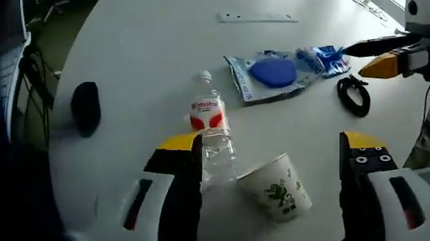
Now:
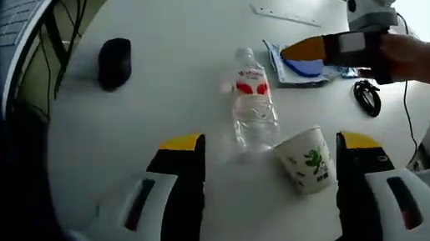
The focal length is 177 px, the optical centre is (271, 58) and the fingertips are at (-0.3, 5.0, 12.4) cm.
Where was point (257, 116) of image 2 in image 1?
[213, 150]
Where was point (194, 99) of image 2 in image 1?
[159, 133]
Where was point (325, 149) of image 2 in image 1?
[291, 179]
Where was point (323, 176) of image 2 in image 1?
[290, 208]
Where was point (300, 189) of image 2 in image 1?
[271, 217]
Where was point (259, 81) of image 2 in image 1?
[213, 111]
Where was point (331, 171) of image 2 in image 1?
[300, 201]
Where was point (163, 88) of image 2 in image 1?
[131, 126]
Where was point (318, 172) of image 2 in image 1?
[283, 204]
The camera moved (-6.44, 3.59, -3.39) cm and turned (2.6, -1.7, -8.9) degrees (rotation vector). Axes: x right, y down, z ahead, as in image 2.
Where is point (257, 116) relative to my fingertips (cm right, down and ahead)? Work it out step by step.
Match in image 1: (213, 150)
Lens distortion: too large to triangulate
Depth ≈ 21.9 cm
Right of the camera ≈ -1.8 cm
Down from the camera ≈ 7.5 cm
Offset = (right, down, depth) − fingertips = (-1.8, 7.5, 21.9) − (-0.3, 5.0, 12.4) = (-1.5, 2.5, 9.5) cm
Would the fingertips close on that exact spot? no
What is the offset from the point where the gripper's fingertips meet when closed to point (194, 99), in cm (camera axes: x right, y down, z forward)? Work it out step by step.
Match in image 1: (159, 133)
Lens distortion: too large to triangulate
Depth ≈ 24.0 cm
Right of the camera ≈ -11.5 cm
Down from the camera ≈ 6.2 cm
Offset = (right, down, depth) − fingertips = (-11.5, 6.2, 24.0) − (-0.3, 5.0, 12.4) = (-11.2, 1.2, 11.6) cm
Would the fingertips close on that exact spot? no
